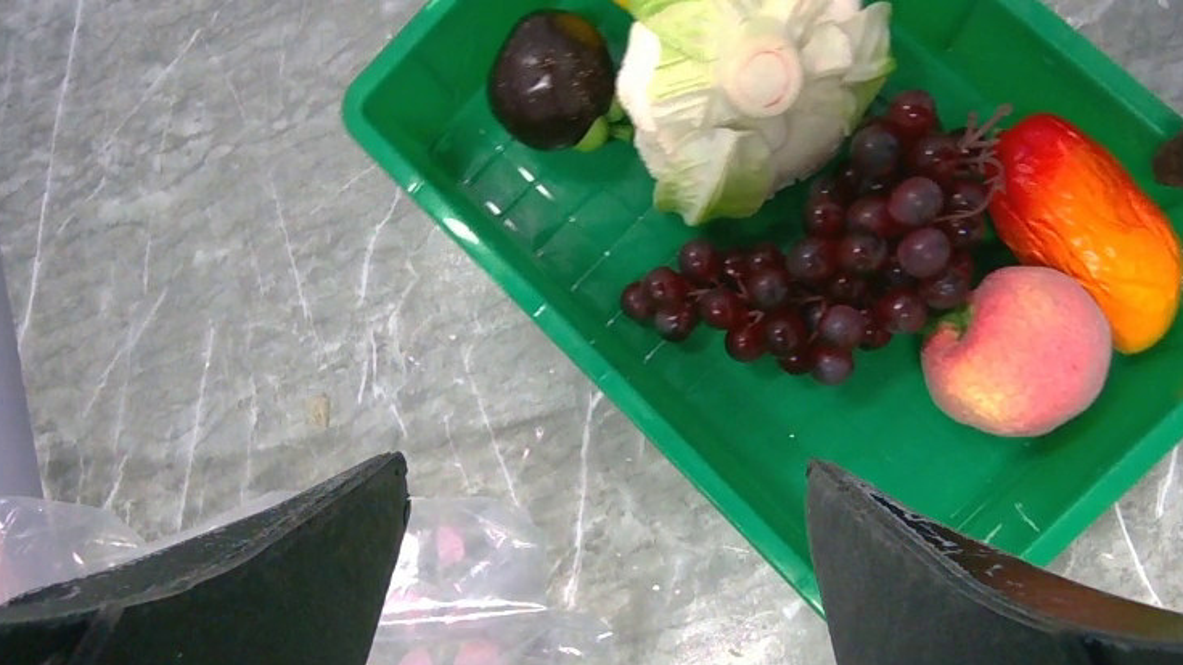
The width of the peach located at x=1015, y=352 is 74 millimeters.
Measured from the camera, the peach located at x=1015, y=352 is 288 millimeters away.
